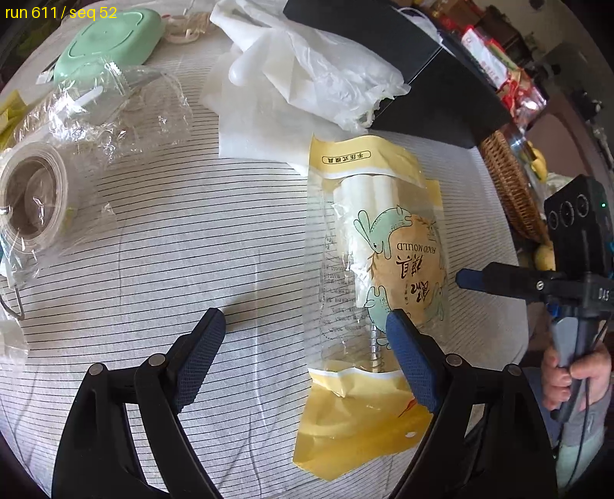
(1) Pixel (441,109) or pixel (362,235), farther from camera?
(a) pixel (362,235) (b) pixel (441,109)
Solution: b
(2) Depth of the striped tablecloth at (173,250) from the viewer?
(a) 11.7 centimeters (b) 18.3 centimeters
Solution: a
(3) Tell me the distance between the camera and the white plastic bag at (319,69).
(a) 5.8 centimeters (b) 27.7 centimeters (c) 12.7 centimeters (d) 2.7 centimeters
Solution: c
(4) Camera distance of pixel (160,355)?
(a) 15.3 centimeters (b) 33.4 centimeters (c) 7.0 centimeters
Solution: c
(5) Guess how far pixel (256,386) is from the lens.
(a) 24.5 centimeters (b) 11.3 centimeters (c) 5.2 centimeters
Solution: b
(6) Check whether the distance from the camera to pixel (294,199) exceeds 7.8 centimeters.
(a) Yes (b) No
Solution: a
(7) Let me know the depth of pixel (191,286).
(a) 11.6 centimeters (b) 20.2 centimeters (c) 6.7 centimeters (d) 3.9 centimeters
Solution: a
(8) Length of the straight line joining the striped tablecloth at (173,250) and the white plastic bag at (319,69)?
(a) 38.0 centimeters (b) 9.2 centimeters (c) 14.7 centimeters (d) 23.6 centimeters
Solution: c
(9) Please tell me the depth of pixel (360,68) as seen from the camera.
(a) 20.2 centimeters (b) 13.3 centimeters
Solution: b
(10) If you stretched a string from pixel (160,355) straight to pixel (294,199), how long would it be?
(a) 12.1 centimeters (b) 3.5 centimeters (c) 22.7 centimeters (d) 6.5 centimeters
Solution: a
